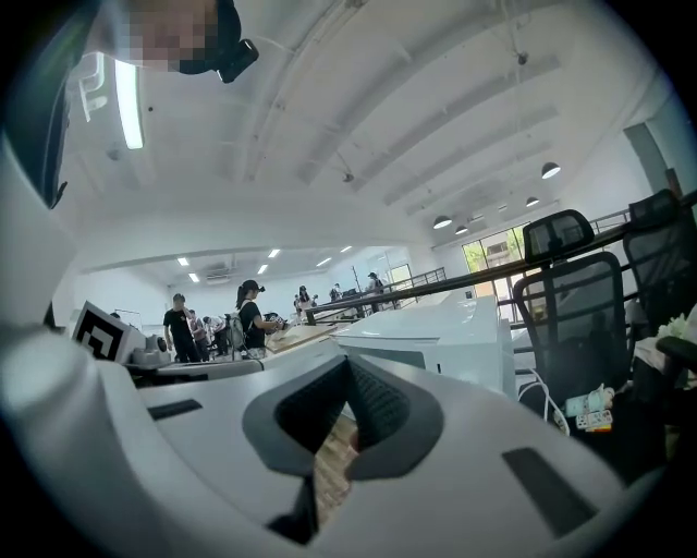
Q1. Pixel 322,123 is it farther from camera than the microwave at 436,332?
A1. yes

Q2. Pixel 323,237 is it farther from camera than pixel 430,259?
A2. no

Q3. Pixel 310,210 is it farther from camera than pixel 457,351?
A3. yes

